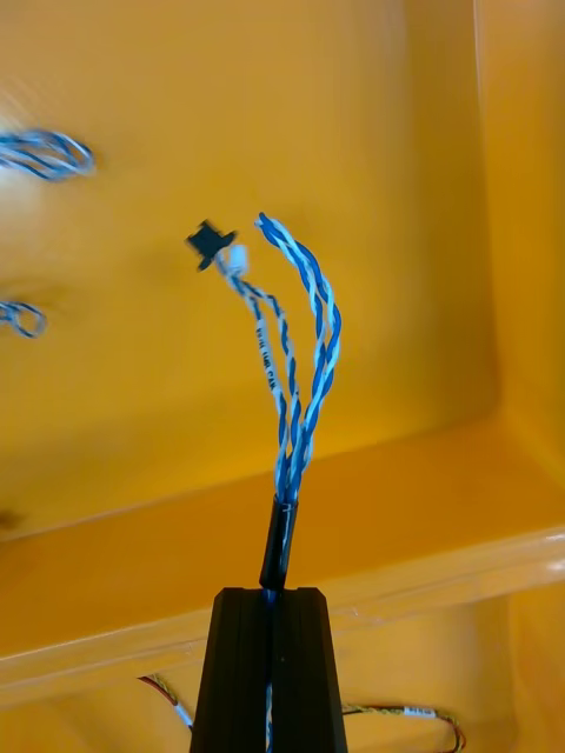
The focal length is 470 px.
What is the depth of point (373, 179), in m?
0.171
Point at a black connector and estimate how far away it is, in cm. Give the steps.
Pixel: (211, 241)
Edge pixels: (197, 231), (218, 252)
Size in pixels = sqrt((218 - 197)^2 + (252 - 231)^2) = 30 px
Physical size: about 1.1 cm
Depth = focal length * physical size / size in pixels = 470 * 1.1 / 30 = 17.2 cm
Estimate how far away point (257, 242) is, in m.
0.178
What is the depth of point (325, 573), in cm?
17.4
